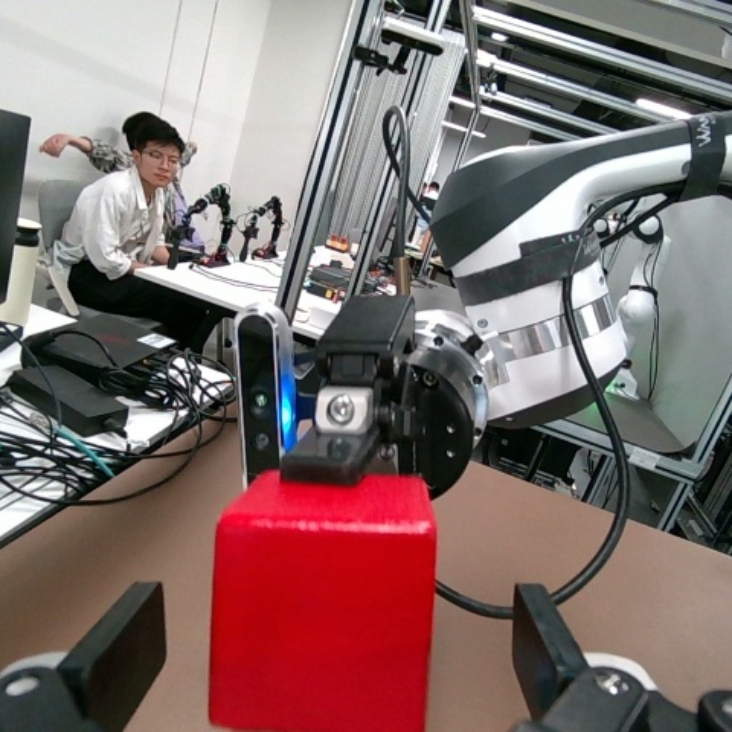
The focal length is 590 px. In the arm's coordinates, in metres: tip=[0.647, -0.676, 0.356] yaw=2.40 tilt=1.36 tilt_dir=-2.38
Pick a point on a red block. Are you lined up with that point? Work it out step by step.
Red block: pixel (324, 568)
Where the gripper would land if it went straight down: (340, 597)
Error right in the image ≈ -0.007 m
Error up in the image ≈ 0.005 m
Image right, in the arm's axes = (cos(yaw), sin(yaw)) = (cos(2.40), sin(2.40)) = (-0.737, 0.675)
Image up, in the arm's axes = (-sin(yaw), cos(yaw)) = (-0.675, -0.737)
Move = error right · image right + error up · image up = -0.007 · (-0.737, 0.675) + 0.005 · (-0.675, -0.737) = (0.002, -0.008) m
Goal = tip + move = (0.647, -0.676) + (0.002, -0.008) = (0.649, -0.684) m
Distance to move = √(0.002² + (-0.008)²) = 0.008 m
Lined up (within 0.02 m)? 0.008 < 0.02, so yes
